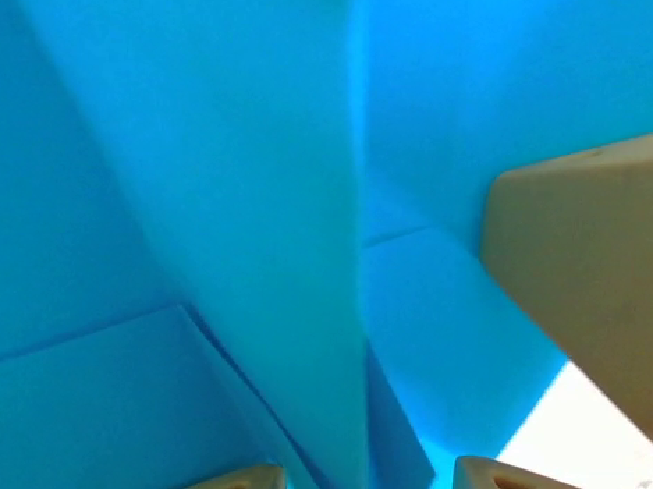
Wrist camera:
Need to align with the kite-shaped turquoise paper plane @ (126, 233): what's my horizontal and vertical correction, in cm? left 3.3, up 4.6
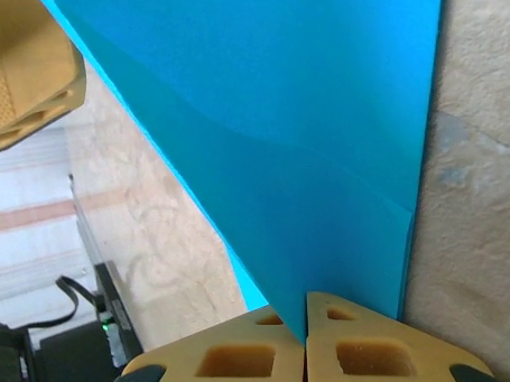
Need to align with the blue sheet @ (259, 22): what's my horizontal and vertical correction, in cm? left 0.8, up 6.0
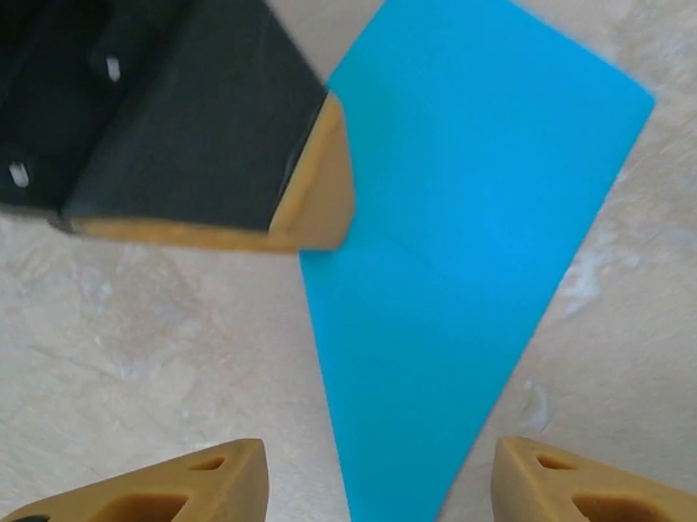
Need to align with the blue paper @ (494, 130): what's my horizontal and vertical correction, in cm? right 4.2, up 3.5
